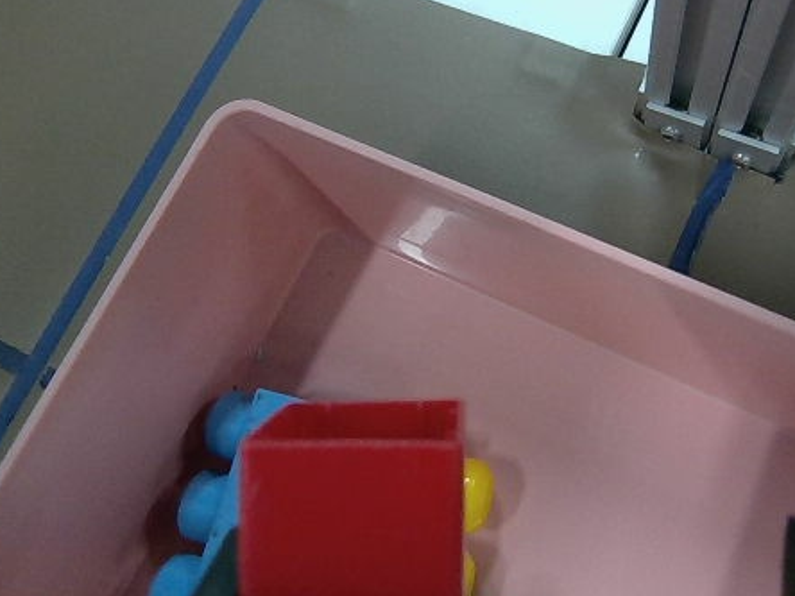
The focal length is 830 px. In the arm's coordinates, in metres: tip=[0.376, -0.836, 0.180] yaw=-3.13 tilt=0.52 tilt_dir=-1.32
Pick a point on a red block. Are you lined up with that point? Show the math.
Red block: at (350, 485)
Going straight down, the gripper lands at: (562, 560)
Error right in the image ≈ -0.021 m
Error up in the image ≈ 0.006 m
Image right, in the arm's axes = (cos(yaw), sin(yaw)) = (cos(-3.13), sin(-3.13)) = (-1.000, -0.012)
Image up, in the arm's axes = (-sin(yaw), cos(yaw)) = (0.012, -1.000)
Move = error right · image right + error up · image up = -0.021 · (-1.000, -0.012) + 0.006 · (0.012, -1.000) = (0.021, -0.006) m
New position = tip + move = (0.376, -0.836) + (0.021, -0.006) = (0.397, -0.842) m
Distance to move = √(0.021² + (-0.006)²) = 0.022 m
Lined up (within 0.02 m)? 0.022 ≥ 0.02, so no
